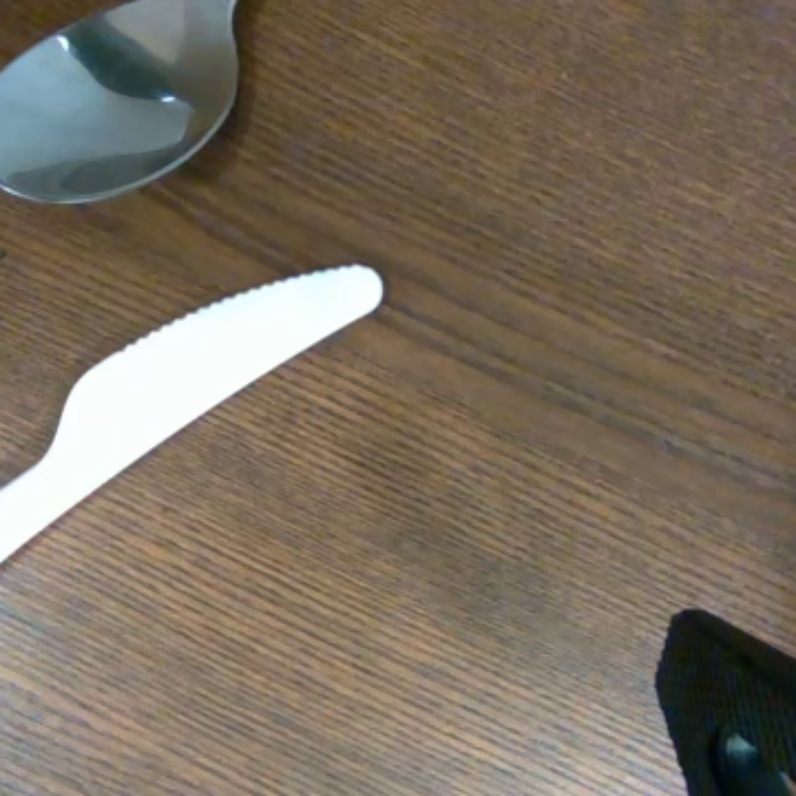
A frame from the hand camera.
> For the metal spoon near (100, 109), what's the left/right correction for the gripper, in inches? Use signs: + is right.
-1.9
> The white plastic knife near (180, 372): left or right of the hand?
left
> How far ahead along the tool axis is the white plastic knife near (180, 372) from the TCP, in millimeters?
76
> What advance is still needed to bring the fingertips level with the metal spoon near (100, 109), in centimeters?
9.0
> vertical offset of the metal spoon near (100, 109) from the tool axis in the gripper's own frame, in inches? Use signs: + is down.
-2.4
